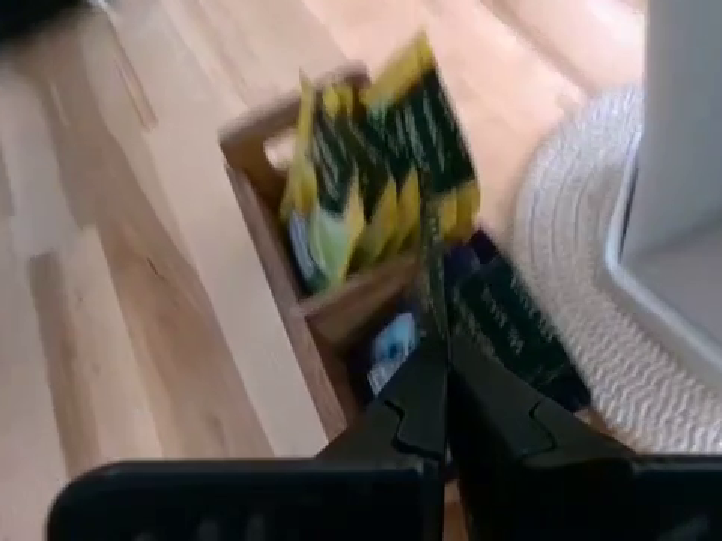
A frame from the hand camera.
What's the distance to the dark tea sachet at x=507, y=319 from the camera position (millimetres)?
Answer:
Approximately 139 millimetres.
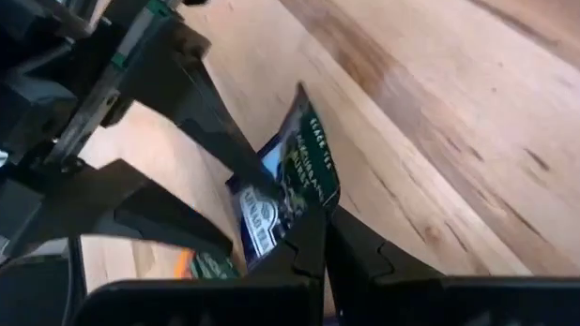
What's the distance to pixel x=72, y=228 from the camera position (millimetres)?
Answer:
Approximately 139 millimetres.
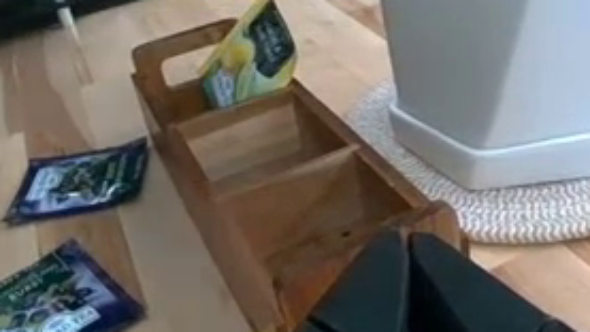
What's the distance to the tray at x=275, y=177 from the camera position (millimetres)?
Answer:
Approximately 302 millimetres.
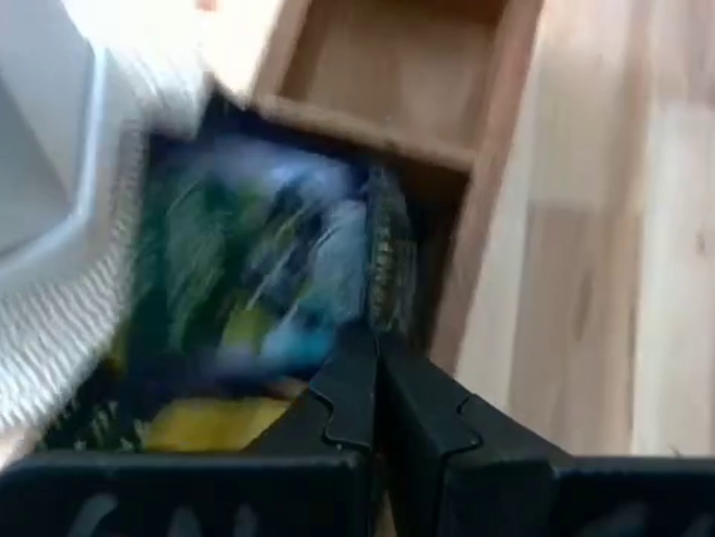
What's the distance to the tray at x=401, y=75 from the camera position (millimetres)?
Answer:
Approximately 190 millimetres.
